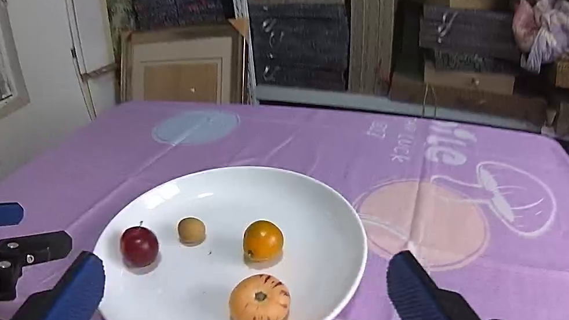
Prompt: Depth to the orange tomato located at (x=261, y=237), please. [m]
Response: Looks like 0.316 m.

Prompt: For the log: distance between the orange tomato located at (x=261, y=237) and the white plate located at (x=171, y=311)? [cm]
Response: approx 10.5 cm

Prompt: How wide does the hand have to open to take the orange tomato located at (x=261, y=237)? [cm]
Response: Approximately 3.7 cm.

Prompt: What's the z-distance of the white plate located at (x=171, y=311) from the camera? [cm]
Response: Somewhere near 28.5 cm.

